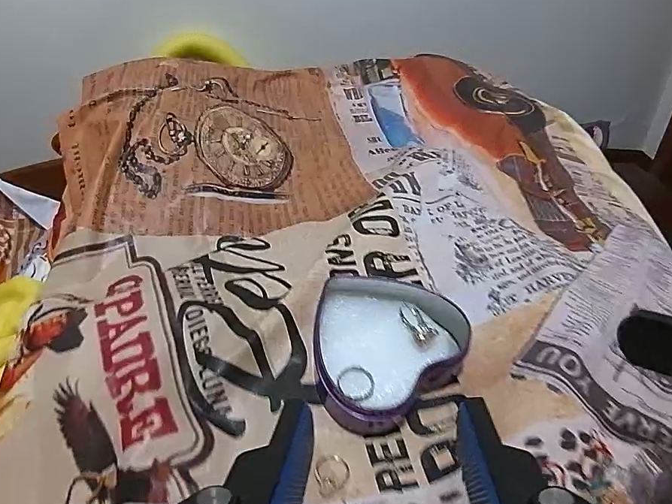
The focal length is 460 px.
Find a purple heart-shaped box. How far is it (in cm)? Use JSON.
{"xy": [379, 351], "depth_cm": 28.4}
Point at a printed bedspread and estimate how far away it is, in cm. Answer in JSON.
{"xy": [220, 189], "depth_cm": 47.9}
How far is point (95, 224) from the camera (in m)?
0.406
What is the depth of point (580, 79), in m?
1.643
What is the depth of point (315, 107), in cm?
67.5
